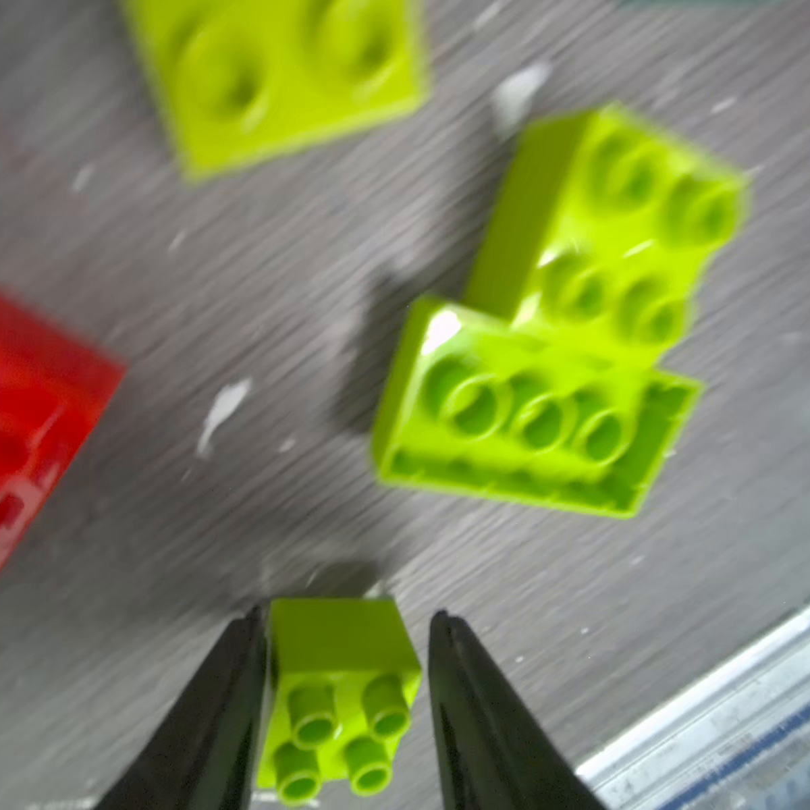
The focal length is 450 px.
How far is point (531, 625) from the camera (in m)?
0.129
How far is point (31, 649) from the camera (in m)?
0.093
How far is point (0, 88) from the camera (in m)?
0.061
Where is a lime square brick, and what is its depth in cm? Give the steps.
Pixel: (347, 667)
Edges: (274, 697), (411, 708)
Size in the image = √((411 - 274)² + (708 - 697)²) = 137 px
True size ≈ 2.7 cm
Depth = focal length × true size / size in the image = 450 × 2.7 / 137 = 8.9 cm
